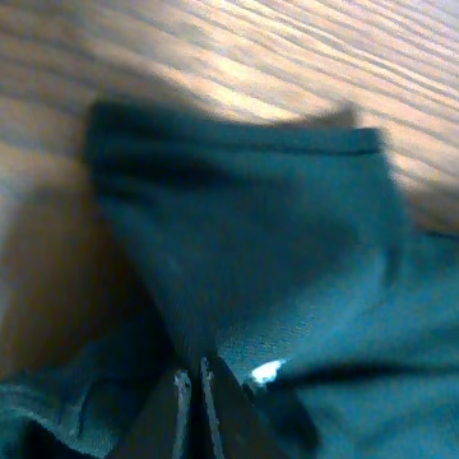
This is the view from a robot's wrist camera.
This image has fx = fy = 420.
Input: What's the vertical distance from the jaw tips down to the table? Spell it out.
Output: Nine centimetres.
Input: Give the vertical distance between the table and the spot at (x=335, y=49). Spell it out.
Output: Zero centimetres.
